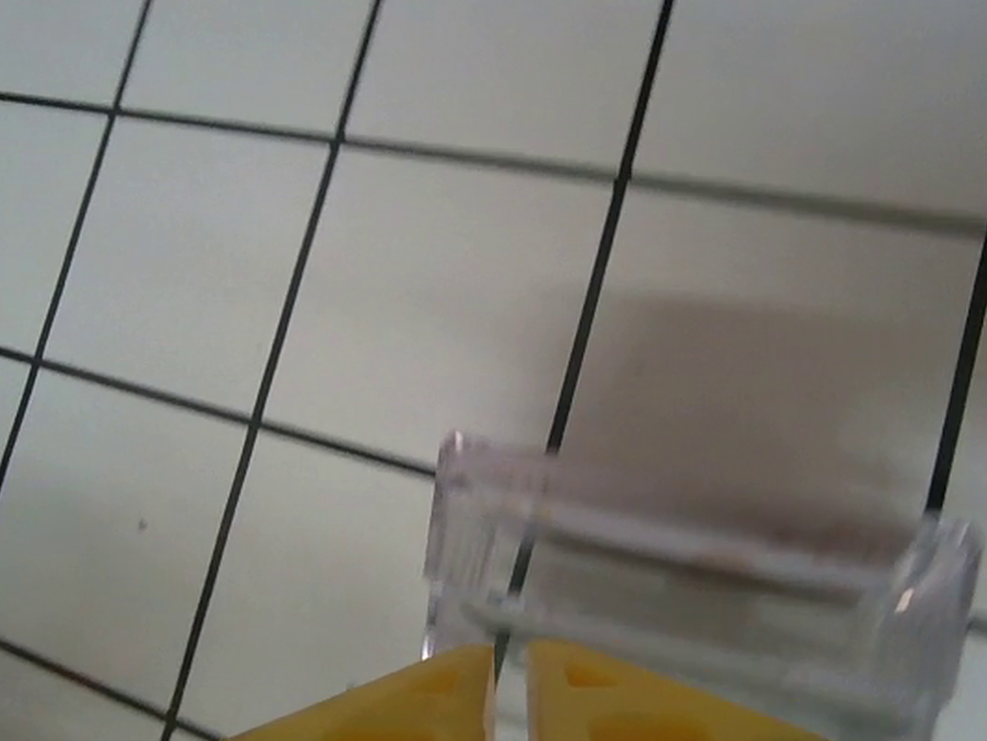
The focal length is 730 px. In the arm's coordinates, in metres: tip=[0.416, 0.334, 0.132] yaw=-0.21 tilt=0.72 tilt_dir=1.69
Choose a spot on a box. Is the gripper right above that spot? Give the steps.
Box: at (717, 591)
Going straight down, the gripper lands at: (622, 620)
Offset right in the picture: about 0.026 m
Offset up in the picture: about 0.008 m
Picture right, in the arm's axes = (cos(yaw), sin(yaw)) = (cos(-0.21), sin(-0.21)) = (0.978, -0.208)
Picture up, in the arm's axes = (-sin(yaw), cos(yaw)) = (0.208, 0.978)
Move = offset right * picture right + offset up * picture up = 0.026 * (0.978, -0.208) + 0.008 * (0.208, 0.978) = (0.027, 0.002) m
New position = tip + move = (0.416, 0.334) + (0.027, 0.002) = (0.443, 0.336) m
Length of the move = sqrt(0.027^2 + 0.002^2) = 0.027 m
Lined up (within 0.02 m)? 0.027 >= 0.02, so no
